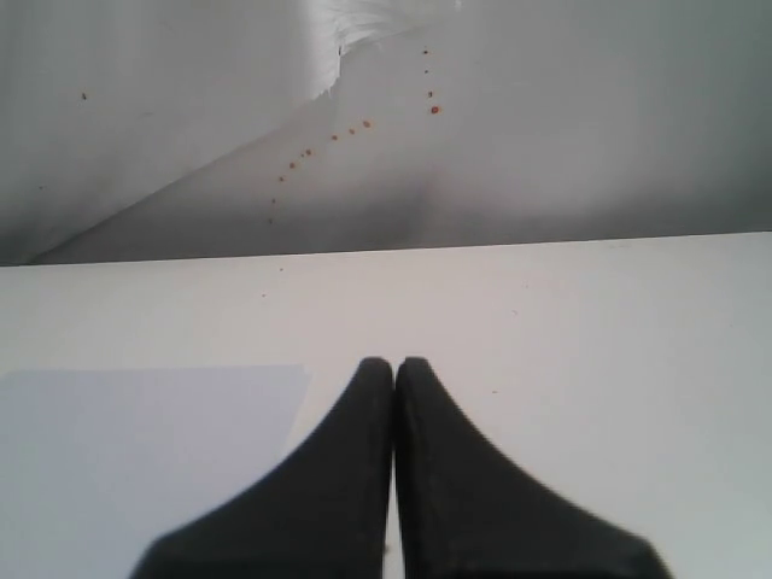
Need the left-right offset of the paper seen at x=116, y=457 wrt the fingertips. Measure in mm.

208 left

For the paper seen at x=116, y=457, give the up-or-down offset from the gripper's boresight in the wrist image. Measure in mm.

231 down

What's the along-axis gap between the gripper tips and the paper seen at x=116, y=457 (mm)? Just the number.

288

